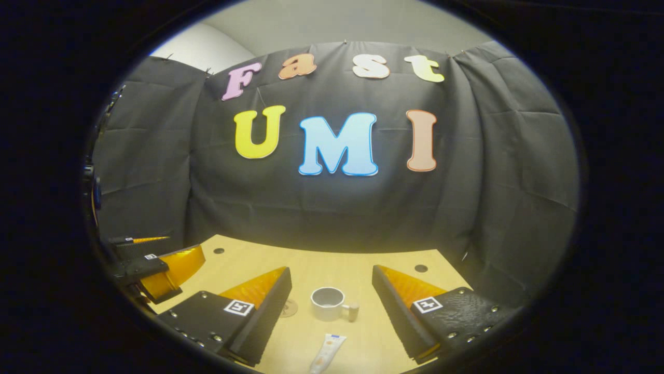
Depth-wise, of the cup seen at (328, 303) and the spot at pixel (267, 78), the nearer is the cup seen at (328, 303).
The camera depth at the spot at pixel (226, 203) is 80 centimeters.
The range from the camera to the spot at pixel (401, 168) is 68 centimeters.
The spot at pixel (233, 96) sits 69 centimeters from the camera.
The cup seen at (328, 303) and the spot at pixel (401, 168) sit about 64 centimeters from each other.
